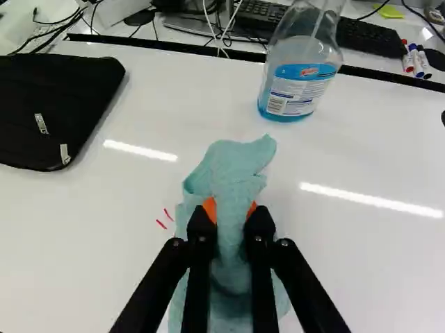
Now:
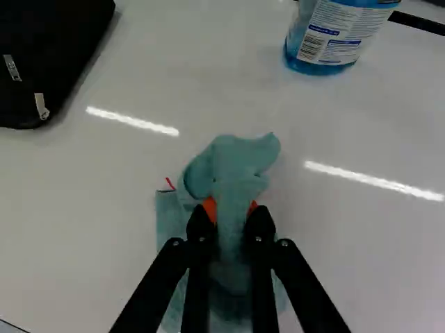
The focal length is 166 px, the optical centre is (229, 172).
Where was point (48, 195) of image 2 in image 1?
[64, 226]
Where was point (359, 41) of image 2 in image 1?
[311, 100]
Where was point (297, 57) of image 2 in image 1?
[267, 111]
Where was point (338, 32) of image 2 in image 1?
[292, 96]
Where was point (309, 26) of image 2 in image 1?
[271, 92]
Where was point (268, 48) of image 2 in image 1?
[246, 102]
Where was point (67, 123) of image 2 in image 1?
[84, 165]
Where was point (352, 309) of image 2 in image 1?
hidden
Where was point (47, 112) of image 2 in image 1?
[69, 157]
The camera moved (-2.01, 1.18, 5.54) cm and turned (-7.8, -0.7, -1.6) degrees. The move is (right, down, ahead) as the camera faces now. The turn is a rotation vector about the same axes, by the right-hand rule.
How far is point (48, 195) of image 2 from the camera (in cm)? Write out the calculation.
Same point in image 1: (64, 226)
Lens distortion: too large to triangulate
Estimated depth ~ 21.1 cm
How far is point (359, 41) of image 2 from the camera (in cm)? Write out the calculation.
Same point in image 1: (311, 100)
Lens distortion: too large to triangulate
Estimated depth ~ 20.8 cm
